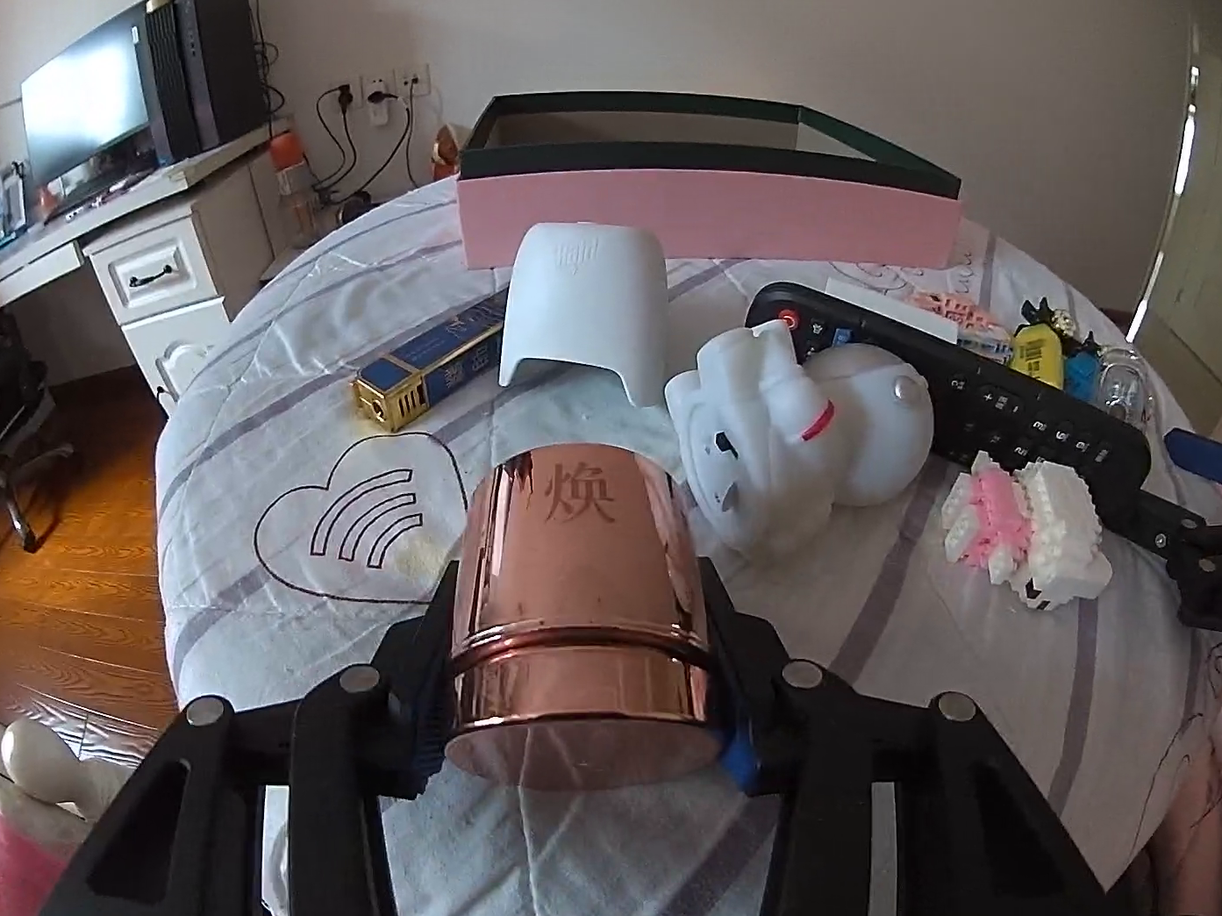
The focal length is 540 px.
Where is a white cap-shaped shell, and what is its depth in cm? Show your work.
Pixel: (588, 315)
Endpoints: (508, 299), (669, 321)
Size in the image = √((669 - 508)² + (321 - 299)²) = 162 px
Actual size ≈ 5.1 cm
Distance from the camera = focal length · actual size / size in the image = 540 · 5.1 / 162 = 17.0 cm
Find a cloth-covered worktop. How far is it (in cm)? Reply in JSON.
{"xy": [307, 648], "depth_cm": 10.8}
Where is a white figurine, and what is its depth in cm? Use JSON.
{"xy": [798, 455], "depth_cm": 10.8}
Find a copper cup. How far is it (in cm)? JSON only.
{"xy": [579, 613], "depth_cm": 7.7}
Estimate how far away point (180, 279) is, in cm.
78.6
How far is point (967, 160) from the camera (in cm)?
128.2
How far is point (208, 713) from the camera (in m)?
0.061
